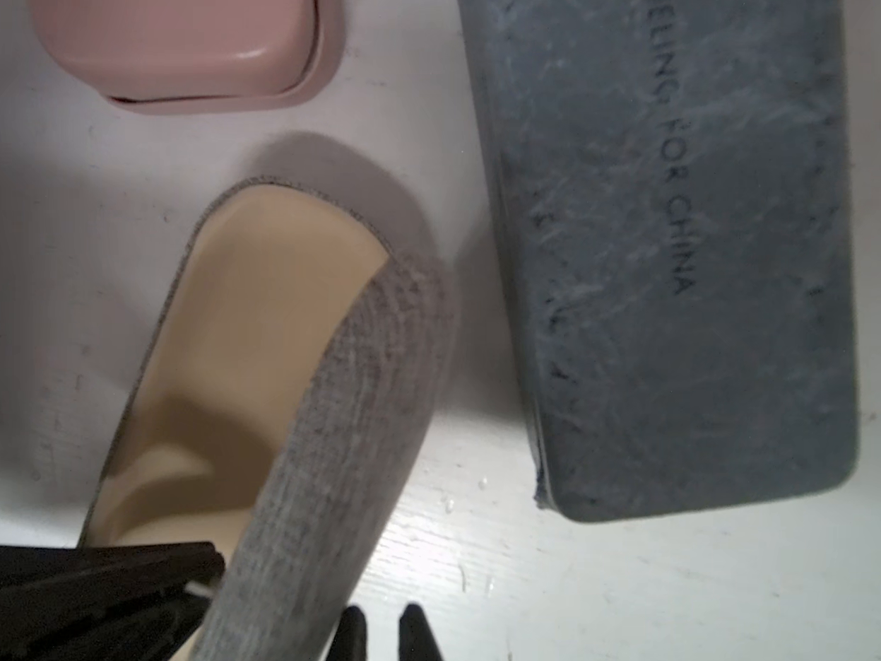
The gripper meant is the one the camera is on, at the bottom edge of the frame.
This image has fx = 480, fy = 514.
remaining stroke from fingertips to the blue-grey case at (663, 232):
38 mm
required lateral move for the blue-grey case at (663, 232):
Right
Tool tip up/down in camera frame to the blue-grey case at (663, 232):
Up
